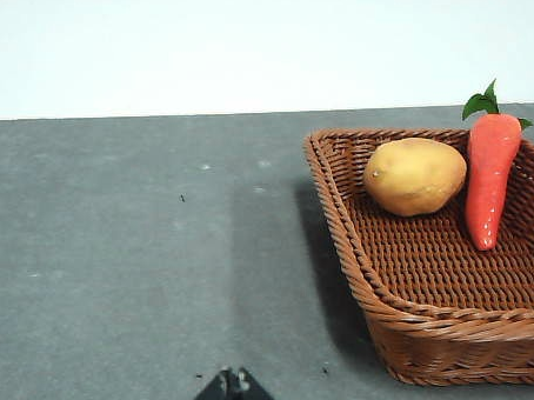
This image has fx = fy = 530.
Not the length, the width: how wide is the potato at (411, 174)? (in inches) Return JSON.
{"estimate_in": 3.2}
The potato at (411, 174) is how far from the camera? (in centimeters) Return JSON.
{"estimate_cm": 41.9}
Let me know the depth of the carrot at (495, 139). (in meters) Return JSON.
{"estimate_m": 0.441}
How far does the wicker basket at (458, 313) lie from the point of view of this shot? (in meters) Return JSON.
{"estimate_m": 0.259}
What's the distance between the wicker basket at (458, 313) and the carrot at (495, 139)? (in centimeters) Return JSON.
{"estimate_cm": 24.8}
